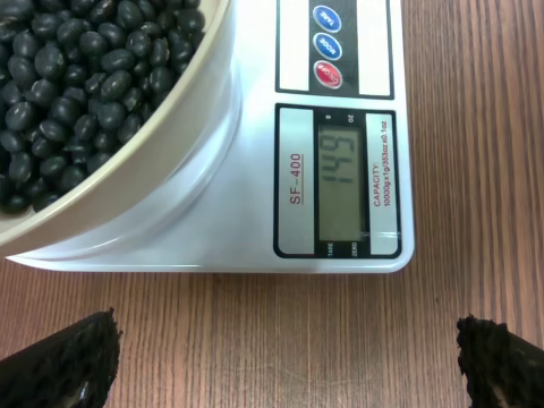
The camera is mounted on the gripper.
Left or right: which way does the white bowl near (162, 145) travel to reach the display near (340, 171) in this shot?
1. left 2. right
2

The white bowl near (162, 145) is staying where it is; to get the display near (340, 171) there, must it go farther from the camera or closer to it?
1. closer 2. farther
1

Keeping the scale near (286, 200) where it is, which way must the white bowl near (162, 145) be moved to reach it, right or left?
1. left 2. right
2

Is the display near (340, 171) narrow enough for the robot's fingers, which open to 5 centimeters?
1. No 2. Yes
2

The white bowl near (162, 145) is fixed. To meet it, should the scale near (286, 200) go farther from the camera or closer to the camera? Pick one of those two.
1. closer 2. farther
1

